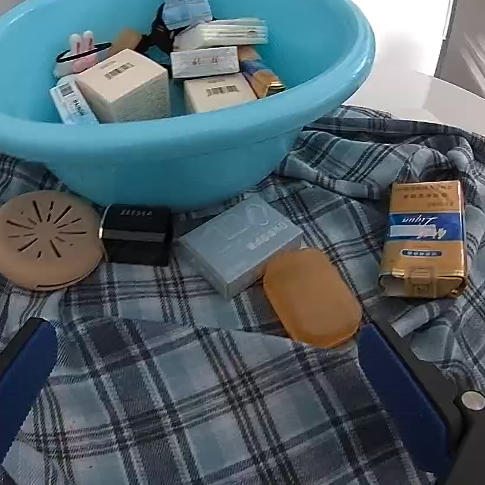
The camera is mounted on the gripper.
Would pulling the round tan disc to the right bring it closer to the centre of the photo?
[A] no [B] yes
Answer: B
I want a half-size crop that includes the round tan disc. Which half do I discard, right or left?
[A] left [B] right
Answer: B
